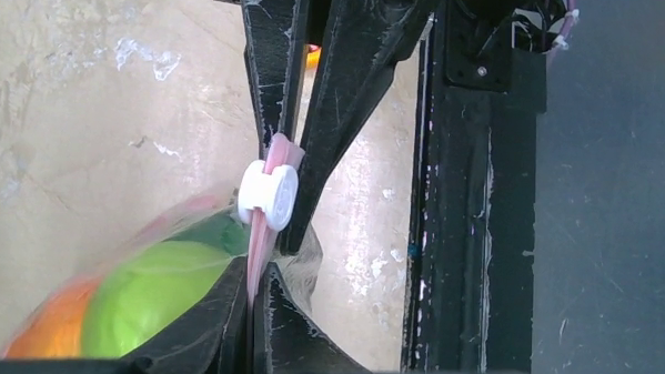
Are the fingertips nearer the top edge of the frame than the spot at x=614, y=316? Yes
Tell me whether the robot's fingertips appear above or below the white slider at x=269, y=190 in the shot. Below
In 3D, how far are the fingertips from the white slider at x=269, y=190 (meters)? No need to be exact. Around 0.04 meters
